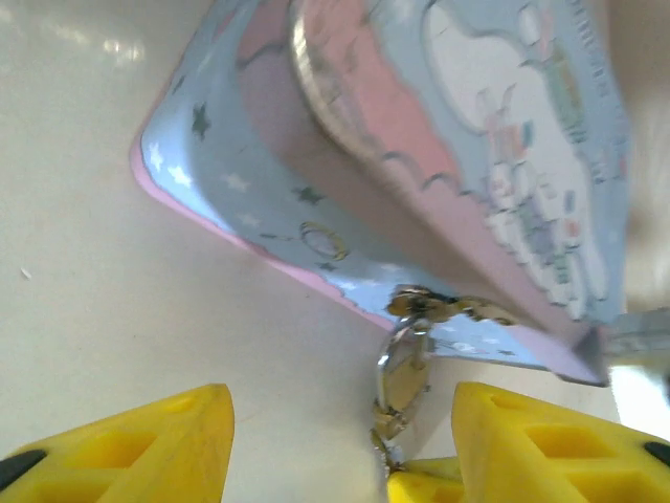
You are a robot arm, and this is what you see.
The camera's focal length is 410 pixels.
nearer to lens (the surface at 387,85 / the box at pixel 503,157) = The surface at 387,85.
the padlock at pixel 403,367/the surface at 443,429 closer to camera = The padlock at pixel 403,367.
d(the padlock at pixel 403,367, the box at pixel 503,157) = 8.9 cm.
